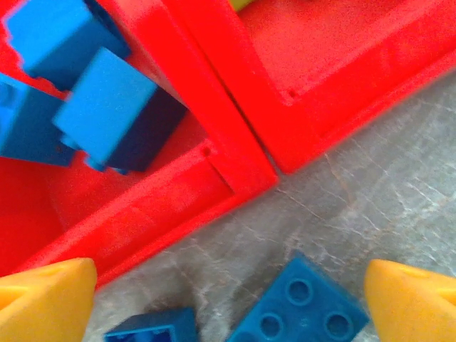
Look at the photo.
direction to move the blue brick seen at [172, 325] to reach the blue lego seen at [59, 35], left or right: left
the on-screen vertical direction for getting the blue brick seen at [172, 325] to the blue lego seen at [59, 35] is up
